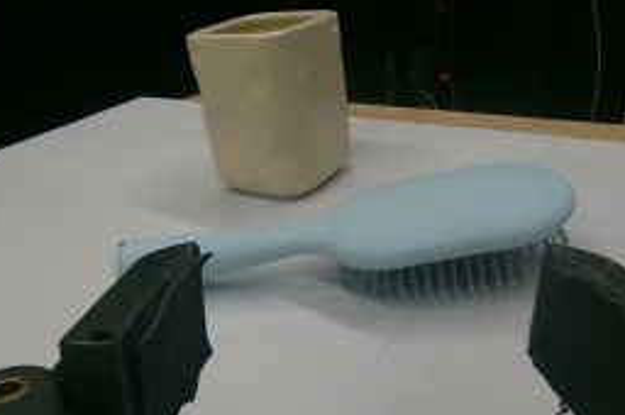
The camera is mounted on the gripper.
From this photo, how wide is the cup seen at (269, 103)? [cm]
9.6 cm
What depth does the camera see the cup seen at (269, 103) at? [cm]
31.9 cm
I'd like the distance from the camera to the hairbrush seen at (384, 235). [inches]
9.2 in
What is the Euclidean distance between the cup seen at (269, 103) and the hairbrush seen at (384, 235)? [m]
0.134 m
